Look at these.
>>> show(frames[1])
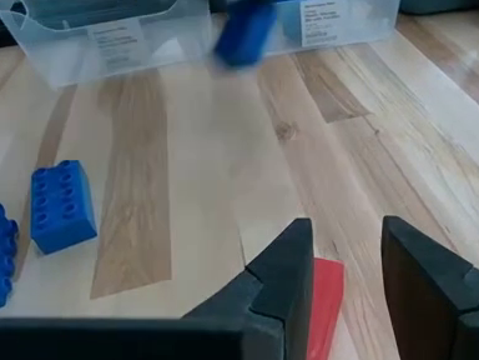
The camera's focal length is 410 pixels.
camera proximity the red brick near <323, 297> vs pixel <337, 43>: The red brick near <323, 297>
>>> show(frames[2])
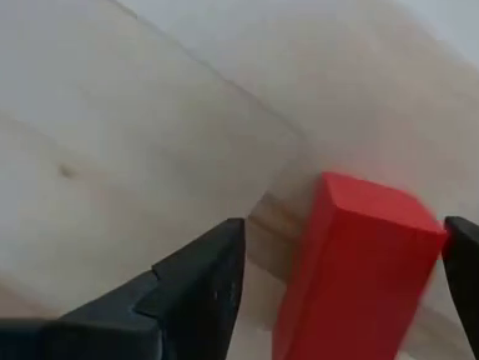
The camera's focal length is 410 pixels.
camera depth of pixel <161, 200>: 0.129 metres
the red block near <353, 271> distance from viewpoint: 0.096 metres
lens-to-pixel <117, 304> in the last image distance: 0.068 metres
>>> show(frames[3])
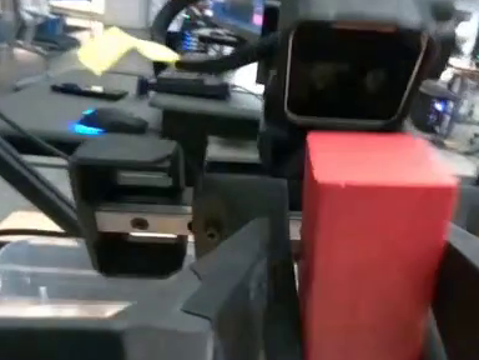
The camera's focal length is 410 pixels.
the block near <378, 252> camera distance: 0.082 metres
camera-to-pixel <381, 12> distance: 0.117 metres
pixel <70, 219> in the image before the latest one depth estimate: 0.134 metres
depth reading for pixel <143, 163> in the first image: 0.332 metres
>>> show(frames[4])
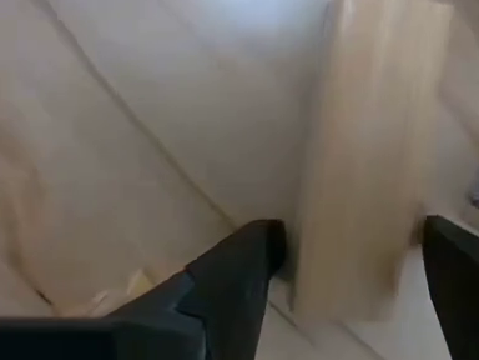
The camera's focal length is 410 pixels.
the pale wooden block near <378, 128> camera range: 0.089 metres
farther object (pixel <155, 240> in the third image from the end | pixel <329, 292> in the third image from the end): Pixel <155, 240> in the third image from the end
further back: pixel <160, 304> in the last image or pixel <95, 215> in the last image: Pixel <95, 215> in the last image
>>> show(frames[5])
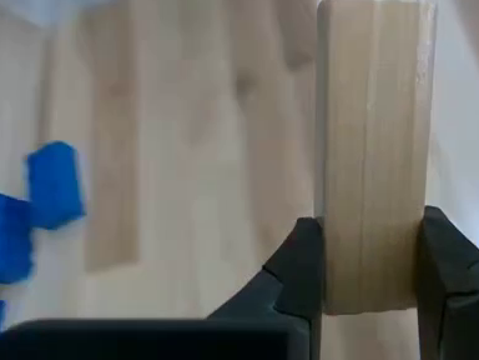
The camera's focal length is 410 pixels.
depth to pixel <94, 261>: 0.319 metres
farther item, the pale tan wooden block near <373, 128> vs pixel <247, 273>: Pixel <247, 273>
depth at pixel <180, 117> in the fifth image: 0.332 metres
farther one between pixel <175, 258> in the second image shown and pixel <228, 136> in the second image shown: Pixel <228, 136> in the second image shown
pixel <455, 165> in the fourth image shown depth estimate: 0.100 metres
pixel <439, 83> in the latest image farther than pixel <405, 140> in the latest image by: 0.168 metres
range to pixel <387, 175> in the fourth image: 0.091 metres
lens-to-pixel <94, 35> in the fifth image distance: 0.410 metres
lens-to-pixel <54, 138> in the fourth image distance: 0.102 metres
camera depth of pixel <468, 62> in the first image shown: 0.367 metres
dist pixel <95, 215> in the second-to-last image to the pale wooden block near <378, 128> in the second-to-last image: 0.071 metres
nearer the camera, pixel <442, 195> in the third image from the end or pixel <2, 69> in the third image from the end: Pixel <442, 195> in the third image from the end
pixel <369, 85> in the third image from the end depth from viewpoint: 0.134 metres
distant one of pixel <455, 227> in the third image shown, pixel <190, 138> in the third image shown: Pixel <190, 138> in the third image shown
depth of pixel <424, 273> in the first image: 0.069 metres
